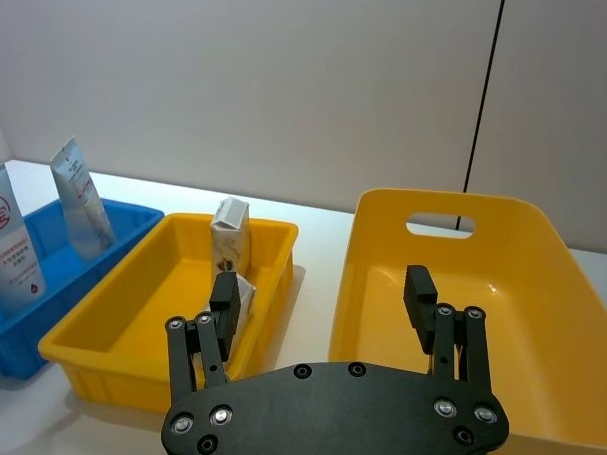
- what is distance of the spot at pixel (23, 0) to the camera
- 640 mm.
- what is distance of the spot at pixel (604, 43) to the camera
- 439 mm.
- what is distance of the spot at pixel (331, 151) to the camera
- 627 mm.
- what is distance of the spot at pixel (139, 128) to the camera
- 713 mm.
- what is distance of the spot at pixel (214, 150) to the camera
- 692 mm.
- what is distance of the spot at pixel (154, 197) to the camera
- 702 mm.
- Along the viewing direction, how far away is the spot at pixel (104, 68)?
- 666 mm.
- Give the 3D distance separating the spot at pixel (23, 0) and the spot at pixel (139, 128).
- 262 mm.
